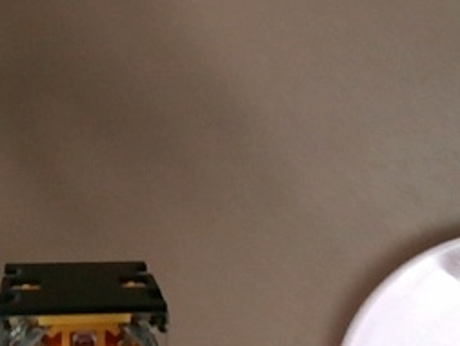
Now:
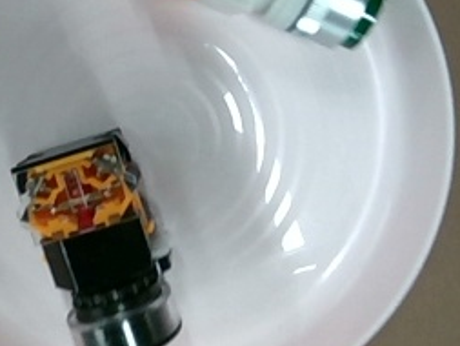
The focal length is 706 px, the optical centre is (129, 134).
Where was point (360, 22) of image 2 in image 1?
out of view
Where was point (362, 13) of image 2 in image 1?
out of view
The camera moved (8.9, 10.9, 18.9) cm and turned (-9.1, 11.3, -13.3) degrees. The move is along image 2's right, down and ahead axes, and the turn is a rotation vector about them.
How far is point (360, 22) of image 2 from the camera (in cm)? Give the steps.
In image 1: out of view, so can't triangulate
Depth by eye ≈ 19.5 cm
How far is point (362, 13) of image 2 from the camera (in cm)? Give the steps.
In image 1: out of view, so can't triangulate
Depth by eye ≈ 19.4 cm
